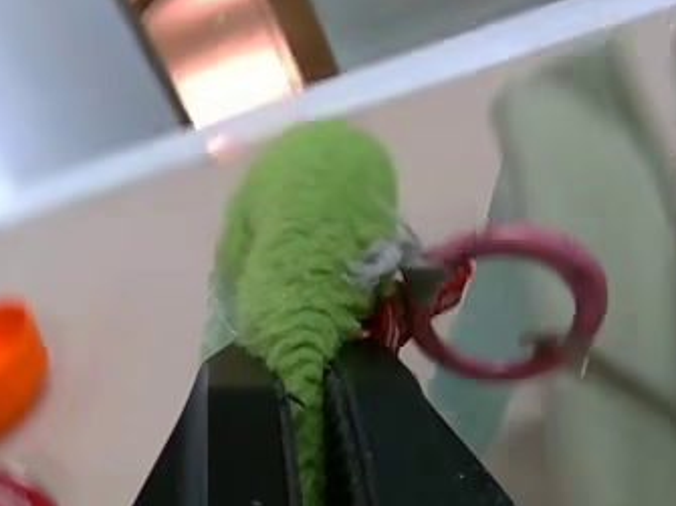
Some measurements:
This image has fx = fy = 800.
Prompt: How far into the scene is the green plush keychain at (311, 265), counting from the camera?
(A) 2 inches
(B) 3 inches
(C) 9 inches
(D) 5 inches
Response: (B)

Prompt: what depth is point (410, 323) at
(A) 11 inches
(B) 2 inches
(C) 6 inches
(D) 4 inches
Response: (D)

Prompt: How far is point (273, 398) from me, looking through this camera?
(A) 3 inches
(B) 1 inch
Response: (A)

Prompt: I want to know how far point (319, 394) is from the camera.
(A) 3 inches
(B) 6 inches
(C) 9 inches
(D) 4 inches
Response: (A)

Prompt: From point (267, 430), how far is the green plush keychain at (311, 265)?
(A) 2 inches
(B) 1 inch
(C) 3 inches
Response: (B)

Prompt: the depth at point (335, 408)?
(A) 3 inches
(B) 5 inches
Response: (A)

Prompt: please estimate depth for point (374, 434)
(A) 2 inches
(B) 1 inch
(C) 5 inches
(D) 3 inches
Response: (D)

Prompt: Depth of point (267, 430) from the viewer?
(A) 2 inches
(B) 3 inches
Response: (B)

